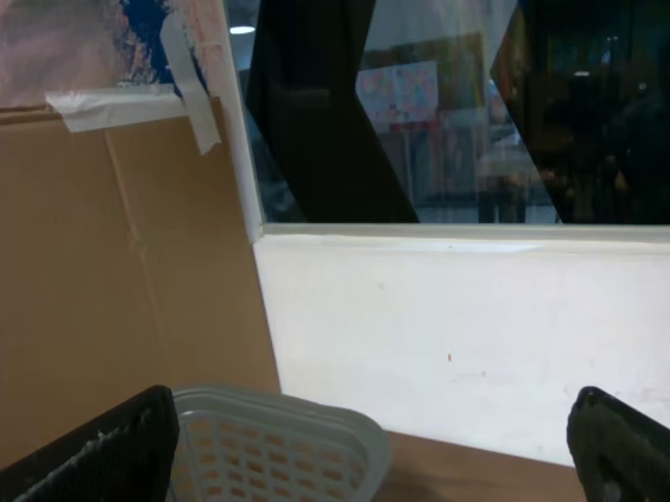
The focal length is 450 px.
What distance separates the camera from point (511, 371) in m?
0.674

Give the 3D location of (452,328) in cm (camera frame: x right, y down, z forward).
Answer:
(18.5, 12.1, 69.8)

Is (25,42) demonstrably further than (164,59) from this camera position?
No

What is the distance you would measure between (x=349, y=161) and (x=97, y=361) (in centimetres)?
45.4

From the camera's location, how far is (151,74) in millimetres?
630

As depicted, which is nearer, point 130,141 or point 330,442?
point 330,442

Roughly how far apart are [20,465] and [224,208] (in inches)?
27.76

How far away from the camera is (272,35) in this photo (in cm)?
73.2

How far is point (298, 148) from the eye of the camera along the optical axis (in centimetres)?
77.6

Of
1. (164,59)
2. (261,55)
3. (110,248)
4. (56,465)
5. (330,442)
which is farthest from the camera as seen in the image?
(261,55)

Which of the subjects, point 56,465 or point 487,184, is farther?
point 487,184

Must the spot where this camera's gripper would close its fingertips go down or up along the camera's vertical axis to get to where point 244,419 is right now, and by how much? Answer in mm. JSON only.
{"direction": "down", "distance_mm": 151}

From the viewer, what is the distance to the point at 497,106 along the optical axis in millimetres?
614

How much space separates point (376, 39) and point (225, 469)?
0.610m

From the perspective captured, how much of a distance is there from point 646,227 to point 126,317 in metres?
0.694

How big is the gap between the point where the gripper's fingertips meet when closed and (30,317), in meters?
0.524

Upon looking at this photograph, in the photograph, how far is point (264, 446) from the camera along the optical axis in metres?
0.500

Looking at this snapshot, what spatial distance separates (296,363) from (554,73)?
2.118 feet

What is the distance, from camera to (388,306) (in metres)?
0.737

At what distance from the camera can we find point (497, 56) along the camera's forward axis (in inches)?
23.42

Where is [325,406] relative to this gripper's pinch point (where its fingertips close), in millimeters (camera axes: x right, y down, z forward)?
(-15, 125, 369)

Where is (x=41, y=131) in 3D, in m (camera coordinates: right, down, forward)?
(-0.315, -0.128, 0.508)

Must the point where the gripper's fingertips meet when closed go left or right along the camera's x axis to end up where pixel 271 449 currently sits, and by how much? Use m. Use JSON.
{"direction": "left", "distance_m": 0.074}

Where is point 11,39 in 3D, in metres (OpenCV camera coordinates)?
(-0.330, -0.217, 0.487)

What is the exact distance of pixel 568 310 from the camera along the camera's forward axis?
1.993 ft

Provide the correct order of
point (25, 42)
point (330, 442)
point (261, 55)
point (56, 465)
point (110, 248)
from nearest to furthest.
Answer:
point (56, 465) → point (330, 442) → point (25, 42) → point (110, 248) → point (261, 55)

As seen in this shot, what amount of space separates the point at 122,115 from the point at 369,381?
56.3 cm
